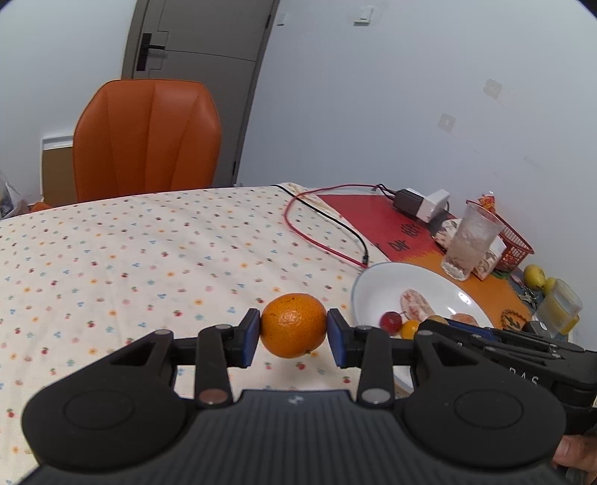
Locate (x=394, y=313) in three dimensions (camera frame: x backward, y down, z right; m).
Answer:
(-0.286, 0.070, 0.108)

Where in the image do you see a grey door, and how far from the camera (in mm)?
[198,67], 1366 mm

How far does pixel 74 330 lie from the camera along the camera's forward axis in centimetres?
18.7

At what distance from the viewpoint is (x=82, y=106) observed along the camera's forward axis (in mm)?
1093

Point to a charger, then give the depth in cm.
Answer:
[422,203], 56.6 cm

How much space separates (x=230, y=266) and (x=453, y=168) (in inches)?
30.30

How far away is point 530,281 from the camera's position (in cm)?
49.6

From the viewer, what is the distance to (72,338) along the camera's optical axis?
0.592ft

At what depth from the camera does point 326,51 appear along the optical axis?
1.085 m

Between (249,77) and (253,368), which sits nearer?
(253,368)

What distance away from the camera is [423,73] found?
0.744 m

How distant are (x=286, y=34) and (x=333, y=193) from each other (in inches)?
53.37

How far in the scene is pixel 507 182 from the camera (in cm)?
60.8

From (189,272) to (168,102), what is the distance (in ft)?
2.367

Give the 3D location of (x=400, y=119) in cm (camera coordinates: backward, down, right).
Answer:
(-87.4, -47.0, 37.8)

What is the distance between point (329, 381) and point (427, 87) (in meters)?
0.949

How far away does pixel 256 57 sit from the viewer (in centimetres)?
151.1

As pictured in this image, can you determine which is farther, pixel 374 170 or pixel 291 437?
pixel 374 170

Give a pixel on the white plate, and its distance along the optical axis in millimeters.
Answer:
[377, 287], 317 millimeters

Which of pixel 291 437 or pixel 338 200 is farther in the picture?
pixel 338 200

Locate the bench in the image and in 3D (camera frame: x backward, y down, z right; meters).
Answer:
[149, 254], at (-0.298, 0.006, -0.172)

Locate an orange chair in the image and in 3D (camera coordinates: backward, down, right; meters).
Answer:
[147,138], at (-0.758, -0.359, -0.478)

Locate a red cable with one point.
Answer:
(334, 251)
